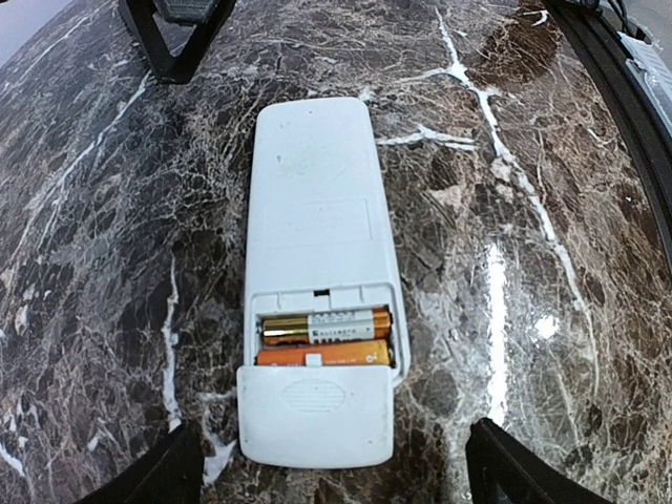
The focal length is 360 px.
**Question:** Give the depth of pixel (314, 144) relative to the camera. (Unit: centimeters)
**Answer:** 14.8 centimeters

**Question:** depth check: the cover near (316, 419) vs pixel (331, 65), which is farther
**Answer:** pixel (331, 65)

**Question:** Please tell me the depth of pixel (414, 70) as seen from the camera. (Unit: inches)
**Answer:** 7.8 inches

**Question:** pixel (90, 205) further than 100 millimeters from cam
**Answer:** yep

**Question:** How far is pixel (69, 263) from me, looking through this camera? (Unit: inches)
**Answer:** 6.0 inches

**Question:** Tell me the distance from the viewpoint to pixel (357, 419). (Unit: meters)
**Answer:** 0.101 meters

